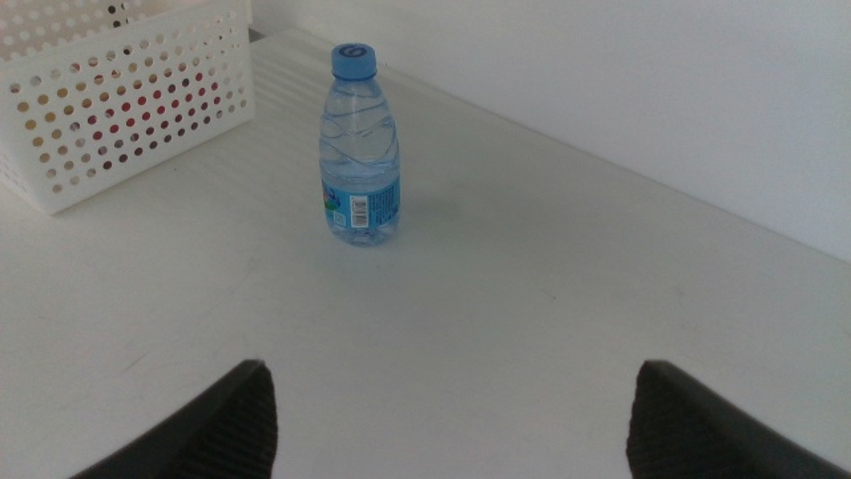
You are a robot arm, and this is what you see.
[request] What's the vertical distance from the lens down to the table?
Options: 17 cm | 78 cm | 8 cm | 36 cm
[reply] 36 cm
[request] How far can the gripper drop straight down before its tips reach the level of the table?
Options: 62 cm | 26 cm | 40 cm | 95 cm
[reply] 26 cm
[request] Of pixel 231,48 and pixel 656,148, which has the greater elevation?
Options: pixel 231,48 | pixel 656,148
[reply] pixel 231,48
